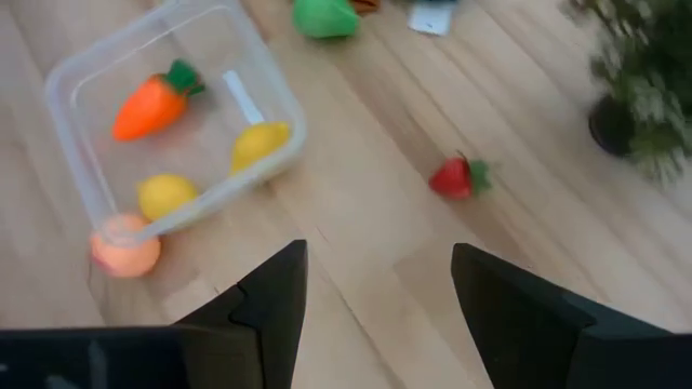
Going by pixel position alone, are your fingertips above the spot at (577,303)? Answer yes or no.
Yes.

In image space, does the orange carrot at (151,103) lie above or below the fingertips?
Above.

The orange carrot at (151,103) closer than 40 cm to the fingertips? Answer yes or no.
Yes.

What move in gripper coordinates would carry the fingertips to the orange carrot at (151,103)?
17.5 cm to the left, 2.7 cm up and 21.1 cm forward.

